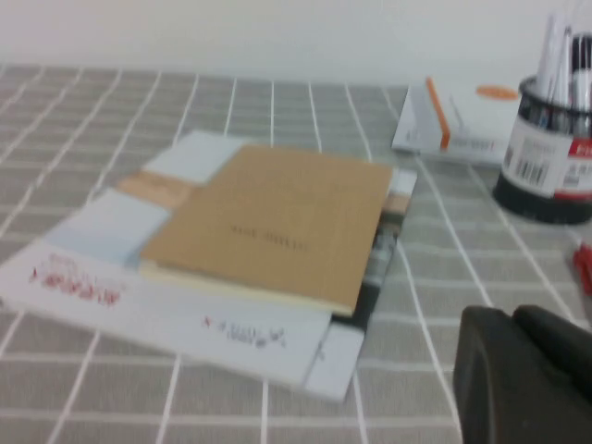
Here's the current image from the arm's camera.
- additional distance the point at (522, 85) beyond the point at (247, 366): 15 cm.
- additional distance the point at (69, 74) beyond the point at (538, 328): 63 cm.
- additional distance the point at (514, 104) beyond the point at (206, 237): 27 cm.
